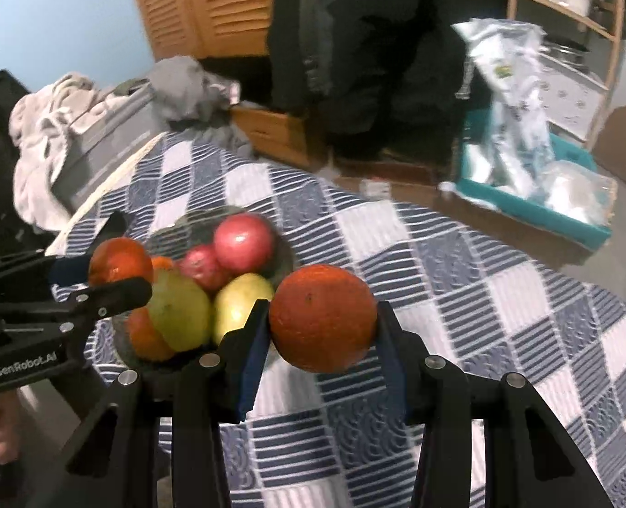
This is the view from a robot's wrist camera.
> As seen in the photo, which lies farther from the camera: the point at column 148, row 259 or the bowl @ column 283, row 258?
I'd go with the bowl @ column 283, row 258.
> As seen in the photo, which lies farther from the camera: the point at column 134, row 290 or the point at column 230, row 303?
I'd go with the point at column 230, row 303.
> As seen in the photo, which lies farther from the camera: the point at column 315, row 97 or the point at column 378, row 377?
I'd go with the point at column 315, row 97.
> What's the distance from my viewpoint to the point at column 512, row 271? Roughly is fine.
Looks like 275 millimeters.
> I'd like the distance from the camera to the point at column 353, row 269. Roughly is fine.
The depth is 314 millimeters.
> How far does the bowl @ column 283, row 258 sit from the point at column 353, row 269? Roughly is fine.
I get 78 millimeters.
